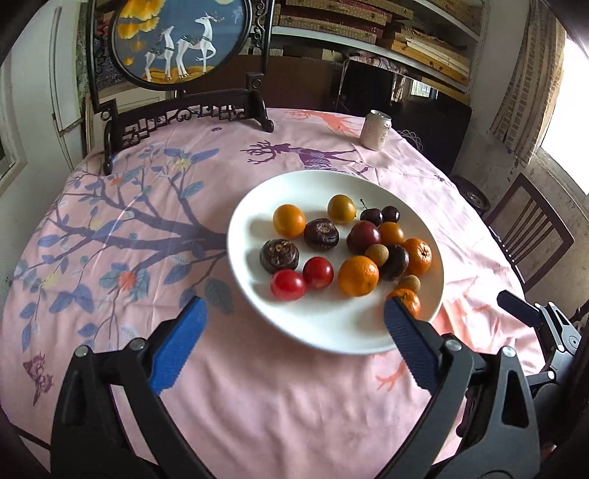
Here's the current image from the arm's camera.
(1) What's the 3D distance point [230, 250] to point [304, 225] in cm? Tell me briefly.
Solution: Approximately 9.0 centimetres.
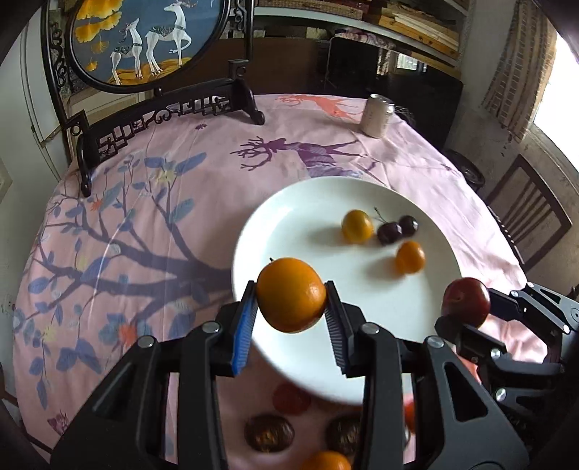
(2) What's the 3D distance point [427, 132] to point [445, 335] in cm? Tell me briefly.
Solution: Approximately 151.9 centimetres.
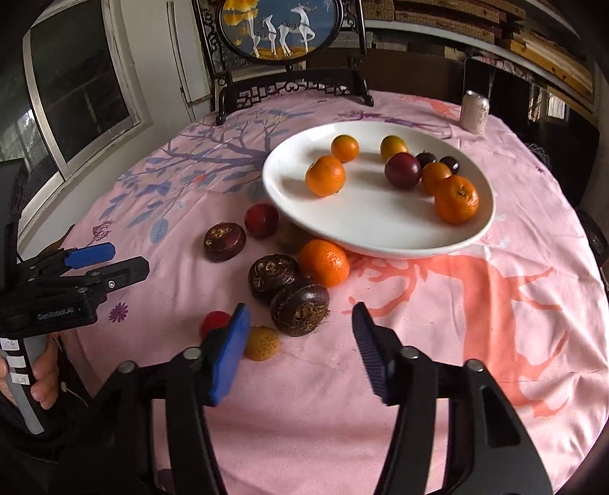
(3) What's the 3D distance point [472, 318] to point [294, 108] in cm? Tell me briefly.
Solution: Approximately 53.4 centimetres.
